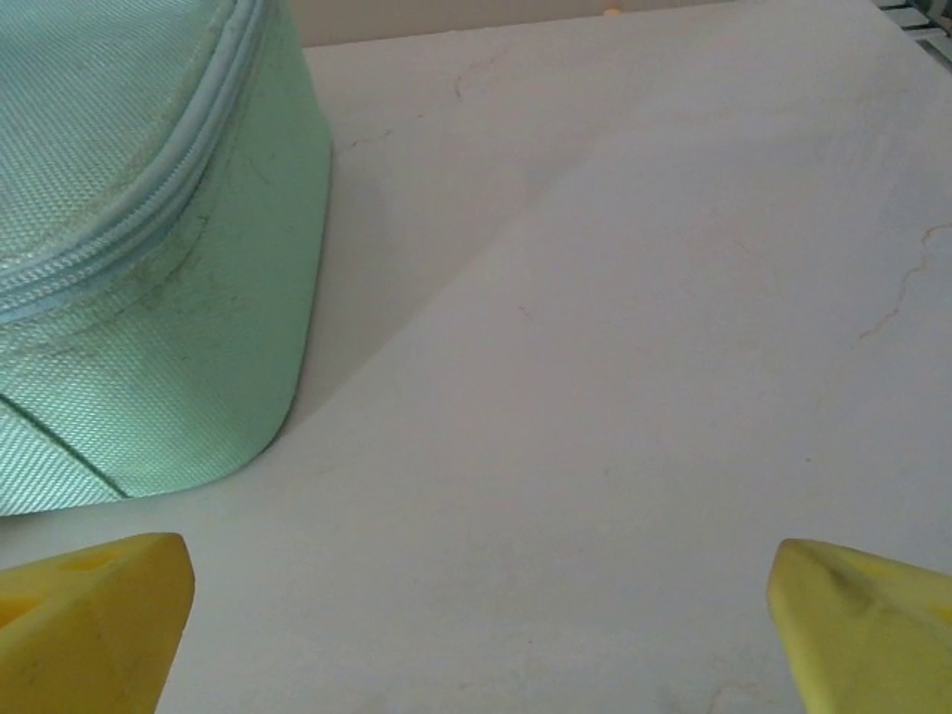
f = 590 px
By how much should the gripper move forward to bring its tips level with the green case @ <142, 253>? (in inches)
1.9 in from the fingertips.
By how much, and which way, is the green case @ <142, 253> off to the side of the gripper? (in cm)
Looks like 7.1 cm left.
